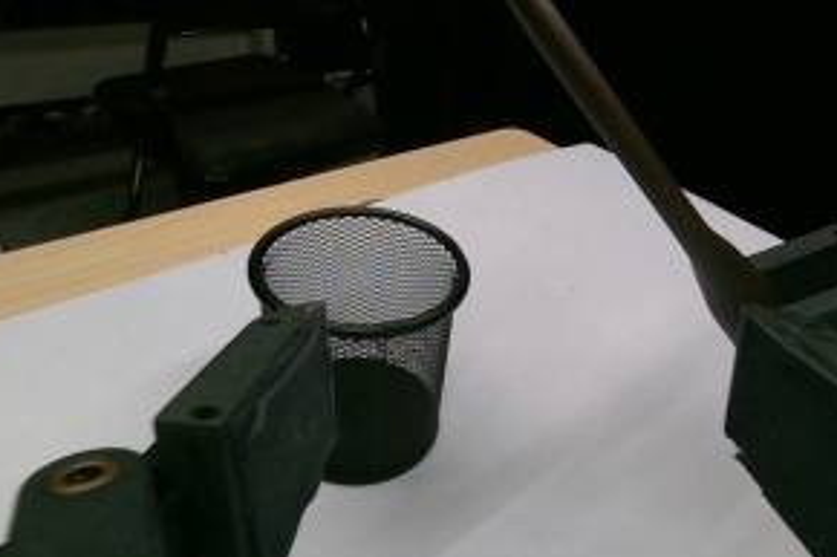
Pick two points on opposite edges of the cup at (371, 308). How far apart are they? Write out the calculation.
True span ≈ 12.3 cm
Edge pixels: (334, 209), (426, 451)
Span in the image = √((426 - 334)² + (451 - 209)²) = 259 px
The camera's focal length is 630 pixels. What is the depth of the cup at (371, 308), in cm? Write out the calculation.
Depth = focal length × true span / span in the image = 630 × 12.3 / 259 = 29.9 cm
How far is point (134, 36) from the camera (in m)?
1.43
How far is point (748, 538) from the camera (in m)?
0.30
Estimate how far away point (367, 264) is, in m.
0.30
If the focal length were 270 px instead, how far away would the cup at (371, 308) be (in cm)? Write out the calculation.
Depth = focal length × true span / span in the image = 270 × 12.3 / 259 = 12.8 cm
